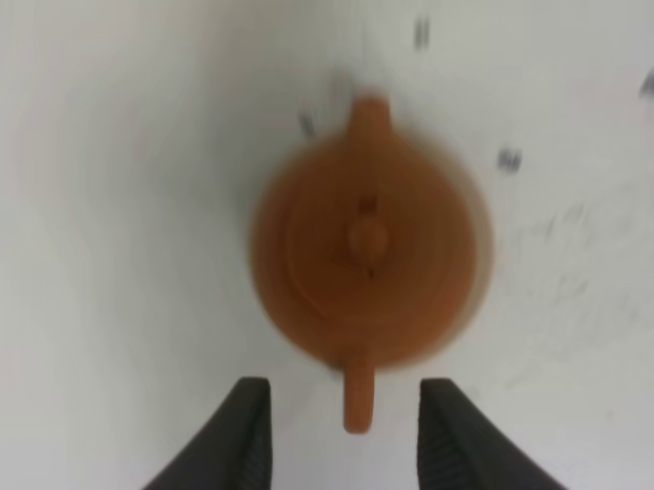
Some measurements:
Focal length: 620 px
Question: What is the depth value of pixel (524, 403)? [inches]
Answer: About 10.6 in from the camera.

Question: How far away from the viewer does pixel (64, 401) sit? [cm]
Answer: I'd say 28.9 cm.

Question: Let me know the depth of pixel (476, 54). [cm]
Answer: Estimated at 27.4 cm.

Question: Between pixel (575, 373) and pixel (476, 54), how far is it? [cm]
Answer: roughly 14.4 cm

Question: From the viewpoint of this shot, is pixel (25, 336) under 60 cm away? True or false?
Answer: true

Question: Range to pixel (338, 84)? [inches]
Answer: Depth: 11.0 in.

